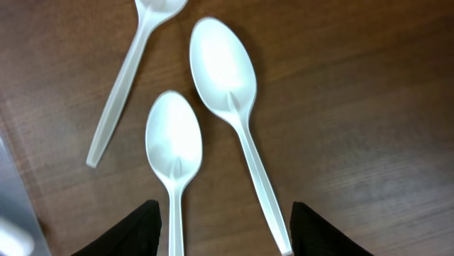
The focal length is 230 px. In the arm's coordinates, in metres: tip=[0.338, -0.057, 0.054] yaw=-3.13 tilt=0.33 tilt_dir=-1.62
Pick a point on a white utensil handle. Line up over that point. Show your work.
White utensil handle: pixel (112, 110)
Spot straight below the gripper: (223, 167)
Gap right in the picture ≈ -0.077 m
Gap up in the picture ≈ 0.040 m
Picture right, in the arm's axes = (cos(yaw), sin(yaw)) = (cos(-3.13), sin(-3.13)) = (-1.000, -0.012)
Picture up, in the arm's axes = (-sin(yaw), cos(yaw)) = (0.012, -1.000)
Move = gap right × picture right + gap up × picture up = -0.077 × (-1.000, -0.012) + 0.040 × (0.012, -1.000) = (0.077, -0.039) m
New position = tip + move = (0.338, -0.057) + (0.077, -0.039) = (0.415, -0.096) m
Distance to move = √(0.077² + (-0.039)²) = 0.086 m
Lined up to begin with (within 0.02 m)? 0.086 ≥ 0.02, so no
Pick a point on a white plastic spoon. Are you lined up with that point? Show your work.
White plastic spoon: pixel (157, 11)
Spot straight below the gripper: (223, 167)
Gap right in the picture ≈ -0.042 m
Gap up in the picture ≈ 0.102 m
Picture right, in the arm's axes = (cos(yaw), sin(yaw)) = (cos(-3.13), sin(-3.13)) = (-1.000, -0.012)
Picture up, in the arm's axes = (-sin(yaw), cos(yaw)) = (0.012, -1.000)
Move = gap right × picture right + gap up × picture up = -0.042 × (-1.000, -0.012) + 0.102 × (0.012, -1.000) = (0.043, -0.101) m
New position = tip + move = (0.338, -0.057) + (0.043, -0.101) = (0.381, -0.158) m
Distance to move = √(0.043² + (-0.101)²) = 0.110 m
Lined up (within 0.02 m)? 0.110 ≥ 0.02, so no
